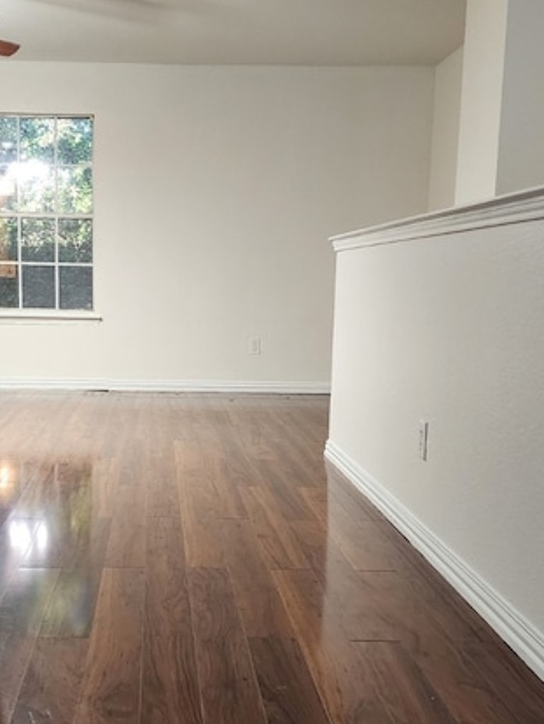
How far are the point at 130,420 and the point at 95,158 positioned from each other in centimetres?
239

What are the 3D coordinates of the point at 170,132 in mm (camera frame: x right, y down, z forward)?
(-796, -1751, 6650)

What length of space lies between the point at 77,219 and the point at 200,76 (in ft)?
4.68

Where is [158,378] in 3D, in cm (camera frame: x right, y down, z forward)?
(-92, 14, 677)

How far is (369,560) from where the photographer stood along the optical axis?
105 inches

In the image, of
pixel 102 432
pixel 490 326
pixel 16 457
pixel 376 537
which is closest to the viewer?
pixel 490 326

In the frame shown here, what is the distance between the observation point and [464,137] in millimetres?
4803

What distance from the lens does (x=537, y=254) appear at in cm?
202

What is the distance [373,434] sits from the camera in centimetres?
355

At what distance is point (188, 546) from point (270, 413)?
311 cm

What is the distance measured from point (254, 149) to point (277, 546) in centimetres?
455

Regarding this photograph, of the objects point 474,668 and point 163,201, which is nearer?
point 474,668

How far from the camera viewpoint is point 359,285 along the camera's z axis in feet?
12.7

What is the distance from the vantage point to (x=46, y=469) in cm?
379

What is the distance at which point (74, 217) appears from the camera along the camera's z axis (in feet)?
21.9

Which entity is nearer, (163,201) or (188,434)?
(188,434)

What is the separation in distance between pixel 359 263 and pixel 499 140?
1064 millimetres

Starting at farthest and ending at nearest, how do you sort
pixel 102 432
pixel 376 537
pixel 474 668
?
pixel 102 432 → pixel 376 537 → pixel 474 668

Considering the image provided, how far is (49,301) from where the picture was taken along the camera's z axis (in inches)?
263

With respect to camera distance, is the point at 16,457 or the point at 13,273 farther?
the point at 13,273

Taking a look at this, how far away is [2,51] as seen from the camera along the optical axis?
15.8ft

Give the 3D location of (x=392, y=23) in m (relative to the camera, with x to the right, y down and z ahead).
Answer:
(0.73, -2.11, 5.69)

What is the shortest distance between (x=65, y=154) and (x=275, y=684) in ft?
18.5
